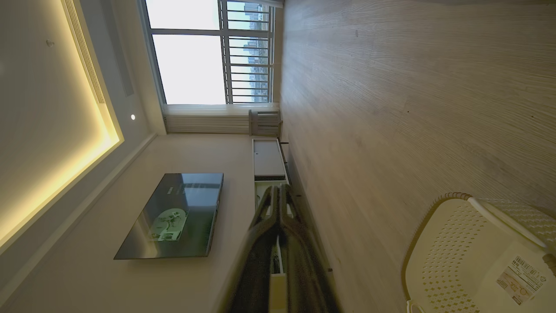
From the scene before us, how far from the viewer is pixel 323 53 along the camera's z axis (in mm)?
1489

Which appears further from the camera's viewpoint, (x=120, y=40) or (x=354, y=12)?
(x=120, y=40)

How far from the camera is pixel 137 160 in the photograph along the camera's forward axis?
132.02 inches

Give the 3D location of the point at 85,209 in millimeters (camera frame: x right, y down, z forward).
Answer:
(-2157, 599, 2360)

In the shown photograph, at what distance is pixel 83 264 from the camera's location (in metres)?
1.778

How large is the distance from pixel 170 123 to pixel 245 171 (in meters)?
2.252

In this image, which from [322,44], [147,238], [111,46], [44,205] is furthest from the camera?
[111,46]

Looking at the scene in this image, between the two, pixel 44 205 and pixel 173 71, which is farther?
pixel 173 71

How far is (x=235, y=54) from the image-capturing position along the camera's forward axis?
402.4cm

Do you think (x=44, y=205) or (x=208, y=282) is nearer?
(x=208, y=282)

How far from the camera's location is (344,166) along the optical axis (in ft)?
3.938

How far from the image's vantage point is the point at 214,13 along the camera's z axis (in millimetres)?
3816

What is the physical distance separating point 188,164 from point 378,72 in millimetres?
2912

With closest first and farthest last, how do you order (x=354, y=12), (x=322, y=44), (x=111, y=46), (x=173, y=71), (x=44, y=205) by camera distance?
(x=354, y=12) < (x=322, y=44) < (x=44, y=205) < (x=111, y=46) < (x=173, y=71)

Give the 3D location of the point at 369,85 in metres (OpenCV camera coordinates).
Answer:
(0.391, -0.302, 0.912)

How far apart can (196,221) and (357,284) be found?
1517mm

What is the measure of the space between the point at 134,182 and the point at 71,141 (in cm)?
95.6

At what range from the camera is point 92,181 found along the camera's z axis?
280.3 centimetres

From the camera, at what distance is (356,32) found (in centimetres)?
101.0

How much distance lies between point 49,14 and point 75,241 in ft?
8.993

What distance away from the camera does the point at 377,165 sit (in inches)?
34.41

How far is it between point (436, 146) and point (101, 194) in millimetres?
3349

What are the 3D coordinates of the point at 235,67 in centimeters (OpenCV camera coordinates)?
(-80.7, -170.3, 410.2)
